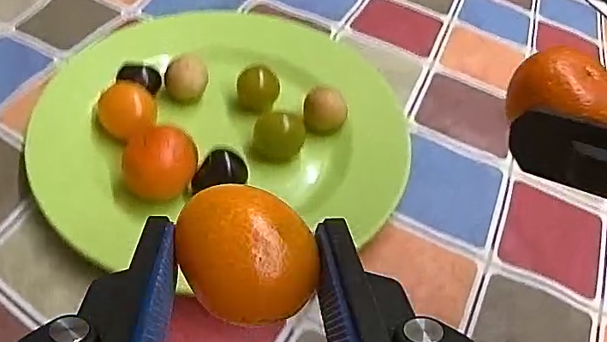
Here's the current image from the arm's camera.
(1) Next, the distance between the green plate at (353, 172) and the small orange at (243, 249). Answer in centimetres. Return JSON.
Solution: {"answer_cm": 19}
